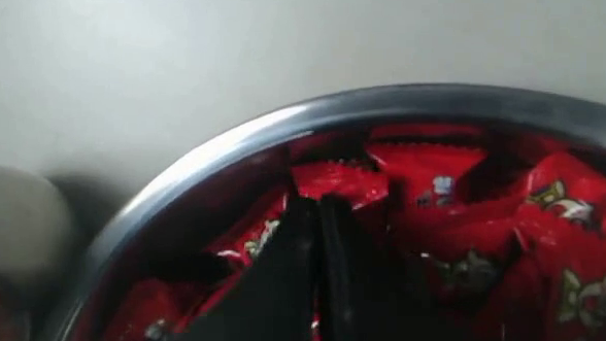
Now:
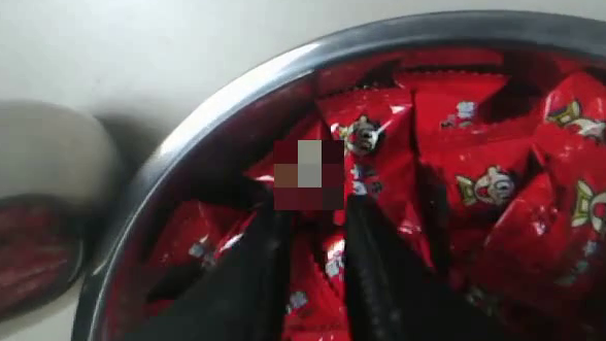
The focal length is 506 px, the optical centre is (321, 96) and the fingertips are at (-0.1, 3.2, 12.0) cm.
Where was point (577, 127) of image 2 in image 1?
[562, 208]
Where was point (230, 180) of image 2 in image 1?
[189, 256]
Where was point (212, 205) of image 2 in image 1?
[171, 283]
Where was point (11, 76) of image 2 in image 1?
out of view
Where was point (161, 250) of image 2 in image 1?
[115, 332]
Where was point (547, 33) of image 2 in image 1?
[528, 112]
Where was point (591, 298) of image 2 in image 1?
out of view
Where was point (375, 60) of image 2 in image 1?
[350, 130]
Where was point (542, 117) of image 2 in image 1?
[524, 197]
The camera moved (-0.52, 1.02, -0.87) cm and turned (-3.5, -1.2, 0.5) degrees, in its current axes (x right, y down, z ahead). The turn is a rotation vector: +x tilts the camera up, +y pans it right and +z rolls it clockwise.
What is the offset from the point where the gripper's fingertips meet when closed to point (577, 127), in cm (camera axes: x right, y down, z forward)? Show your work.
In image 1: (562, 208)
Lens distortion: small
With the camera's turn undone = (562, 208) rotated by (3.5, 1.2, -0.5) degrees = (573, 175)
Shift in y = 175 - 127 = 48 px
Pixels from centre = 175 - 96 = 79 px
Depth = (focal length * move down - pixels from centre * move ahead) / shift = (506 * 1.02 - 79 * (-0.87)) / 48 = (516.12 - (-68.73)) / 48 = 584.85 / 48 = 12.2 cm
Right of the camera = (x - centre x) * depth / focal length = (577 - 321) * 12.2 / 506 = 6.2 cm
Down from the camera = (y - centre y) * depth / focal length = (127 - 96) * 12.2 / 506 = 0.7 cm
Offset = (right, down, depth) - fingertips = (6.2, 0.7, 12.2) - (-0.1, 3.2, 12.0) = (6.3, -2.5, 0.2) cm
Would the fingertips close on that exact spot? no
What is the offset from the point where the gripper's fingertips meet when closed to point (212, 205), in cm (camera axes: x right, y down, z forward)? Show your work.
In image 1: (171, 283)
Lens distortion: small
With the camera's turn undone = (171, 283) rotated by (3.5, 1.2, -0.5) degrees = (187, 249)
Shift in y = 249 - 205 = 44 px
Pixels from centre = 249 - 96 = 153 px
Depth = (focal length * move down - pixels from centre * move ahead) / shift = (506 * 1.02 - 153 * (-0.87)) / 44 = (516.12 - (-133.11)) / 44 = 649.23 / 44 = 14.8 cm
Right of the camera = (x - centre x) * depth / focal length = (212 - 321) * 14.8 / 506 = -3.2 cm
Down from the camera = (y - centre y) * depth / focal length = (205 - 96) * 14.8 / 506 = 3.2 cm
Offset = (right, down, depth) - fingertips = (-3.2, 3.2, 14.8) - (-0.1, 3.2, 12.0) = (-3.1, 0.0, 2.8) cm
Would the fingertips close on that exact spot? no
